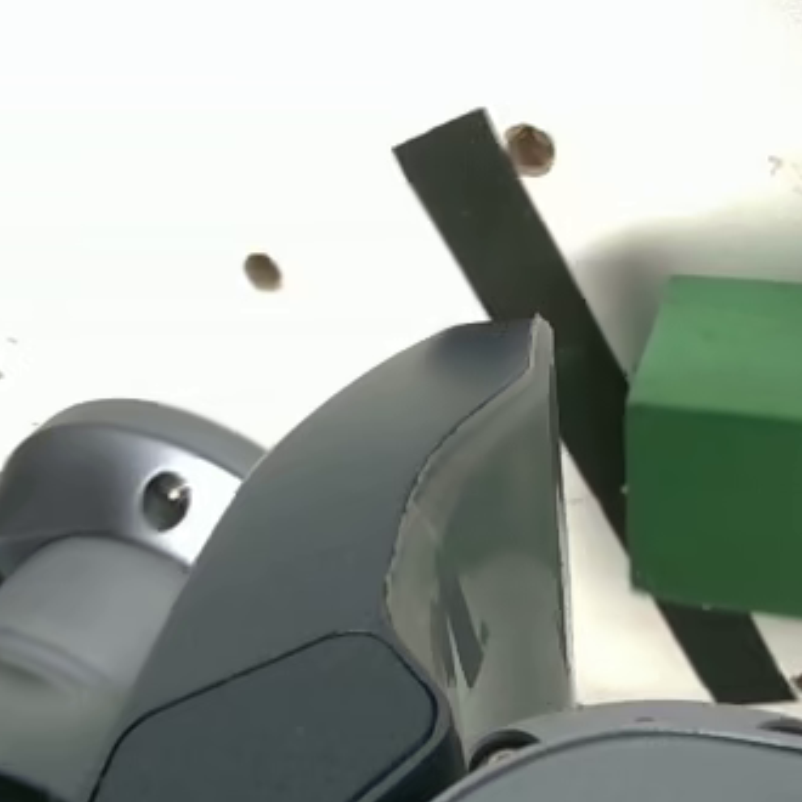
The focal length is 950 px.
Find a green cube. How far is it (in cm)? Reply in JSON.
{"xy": [776, 390], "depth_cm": 13.4}
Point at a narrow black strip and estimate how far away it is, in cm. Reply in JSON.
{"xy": [458, 171], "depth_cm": 16.5}
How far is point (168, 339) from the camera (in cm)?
20.8
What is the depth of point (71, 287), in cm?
20.7
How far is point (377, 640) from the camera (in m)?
0.074
